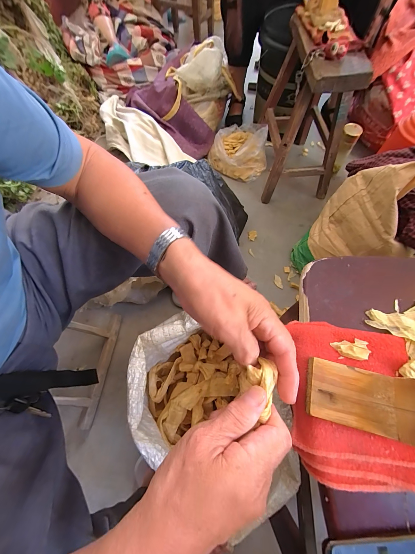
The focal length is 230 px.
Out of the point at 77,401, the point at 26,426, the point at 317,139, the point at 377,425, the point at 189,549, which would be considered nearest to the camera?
the point at 189,549

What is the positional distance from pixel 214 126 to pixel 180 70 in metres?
0.262

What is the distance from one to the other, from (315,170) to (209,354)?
780 millimetres

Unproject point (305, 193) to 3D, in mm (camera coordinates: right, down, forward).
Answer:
(422, -359, 970)

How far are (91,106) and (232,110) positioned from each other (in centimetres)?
73.8

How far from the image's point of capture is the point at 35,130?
21.4cm

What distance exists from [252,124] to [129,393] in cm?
113.3

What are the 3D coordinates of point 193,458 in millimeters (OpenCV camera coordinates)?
(-10, 127, 158)

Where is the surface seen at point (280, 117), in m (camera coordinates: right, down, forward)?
(0.319, -0.694, 0.985)

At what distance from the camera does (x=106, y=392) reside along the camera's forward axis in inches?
26.42

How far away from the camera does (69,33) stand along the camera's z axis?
119.8 cm

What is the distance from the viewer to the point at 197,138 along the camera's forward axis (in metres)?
1.046

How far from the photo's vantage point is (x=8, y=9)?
89.4 cm

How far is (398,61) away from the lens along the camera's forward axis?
2.781 feet

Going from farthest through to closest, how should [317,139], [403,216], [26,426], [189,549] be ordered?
[317,139], [403,216], [26,426], [189,549]

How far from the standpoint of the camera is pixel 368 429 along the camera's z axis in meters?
0.230

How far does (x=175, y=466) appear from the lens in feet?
0.527

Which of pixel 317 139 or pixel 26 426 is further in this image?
pixel 317 139

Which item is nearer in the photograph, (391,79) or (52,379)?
(52,379)

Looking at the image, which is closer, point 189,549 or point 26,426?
point 189,549

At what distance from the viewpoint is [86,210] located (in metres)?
0.295

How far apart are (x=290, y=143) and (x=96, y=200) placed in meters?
0.723
